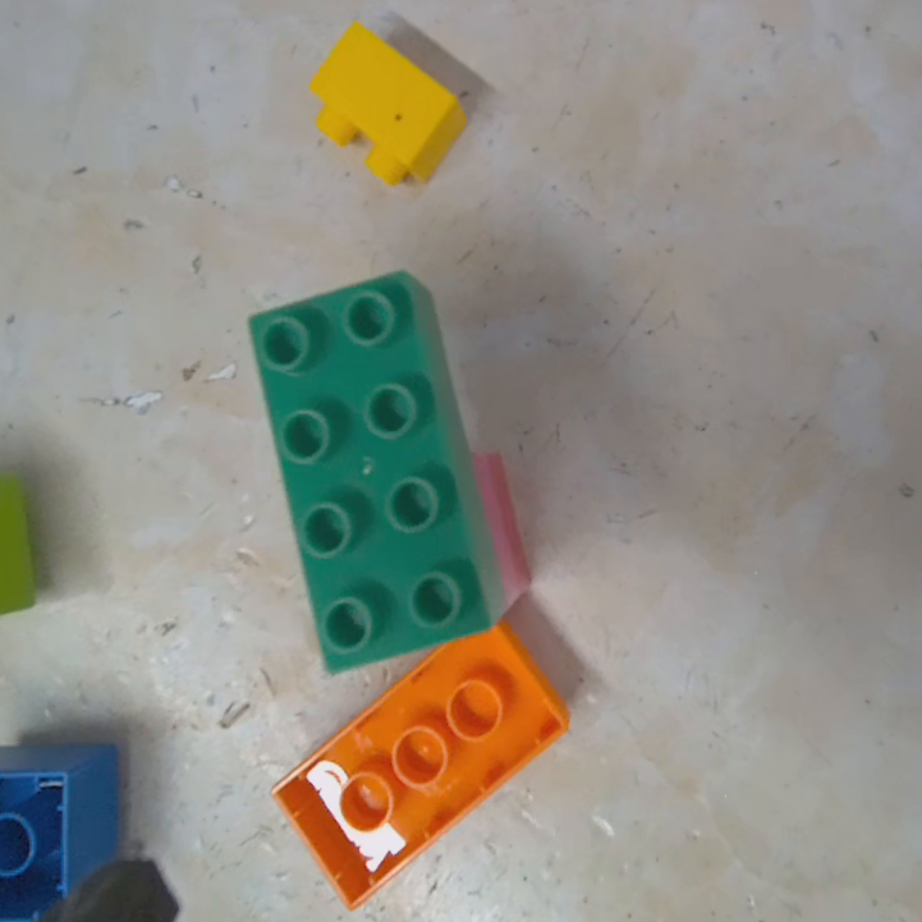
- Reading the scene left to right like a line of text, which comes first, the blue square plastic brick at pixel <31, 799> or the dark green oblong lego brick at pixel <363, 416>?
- The blue square plastic brick.
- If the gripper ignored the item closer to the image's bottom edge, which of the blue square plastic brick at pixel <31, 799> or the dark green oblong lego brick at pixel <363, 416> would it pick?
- The dark green oblong lego brick.
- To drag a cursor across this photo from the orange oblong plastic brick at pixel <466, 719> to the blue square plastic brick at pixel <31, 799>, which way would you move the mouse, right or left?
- Left.
